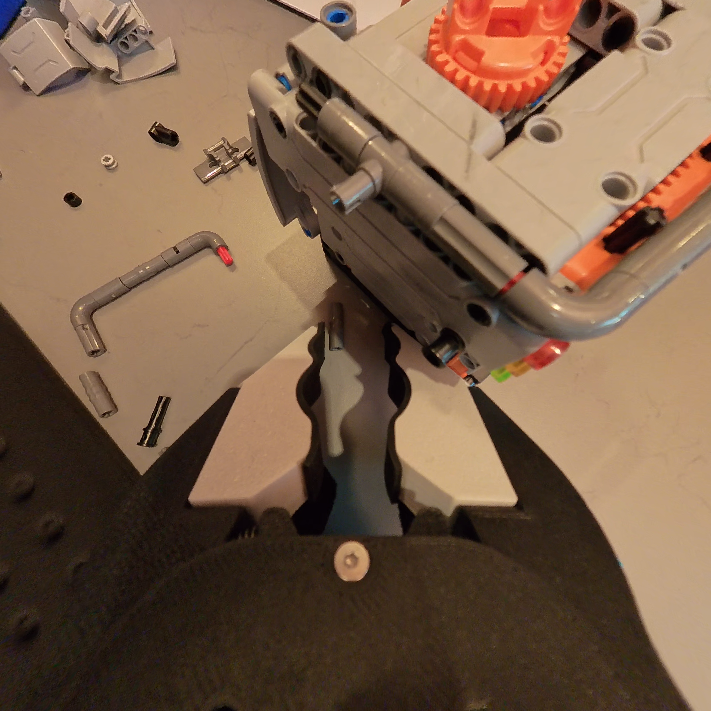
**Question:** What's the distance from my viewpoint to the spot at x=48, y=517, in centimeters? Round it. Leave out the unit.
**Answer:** 12

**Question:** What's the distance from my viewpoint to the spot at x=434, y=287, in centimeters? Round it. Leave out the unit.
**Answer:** 7

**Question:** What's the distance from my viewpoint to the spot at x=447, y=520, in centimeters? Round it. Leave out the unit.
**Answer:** 6

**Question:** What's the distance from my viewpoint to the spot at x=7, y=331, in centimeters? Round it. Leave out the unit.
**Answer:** 15

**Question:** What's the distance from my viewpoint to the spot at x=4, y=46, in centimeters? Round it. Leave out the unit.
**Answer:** 18

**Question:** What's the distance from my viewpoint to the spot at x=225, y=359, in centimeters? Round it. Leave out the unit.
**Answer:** 15

